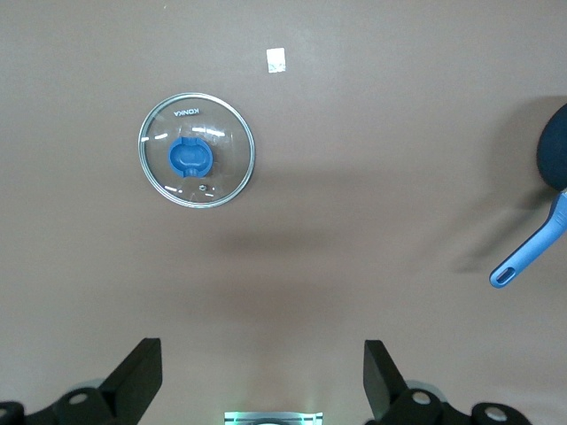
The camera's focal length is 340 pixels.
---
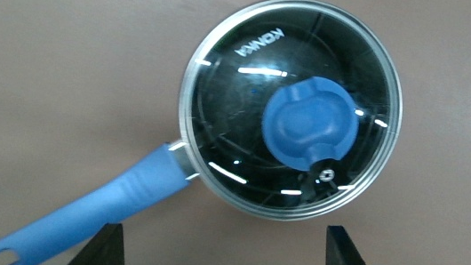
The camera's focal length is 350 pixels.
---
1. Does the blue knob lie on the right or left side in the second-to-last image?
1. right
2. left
2. left
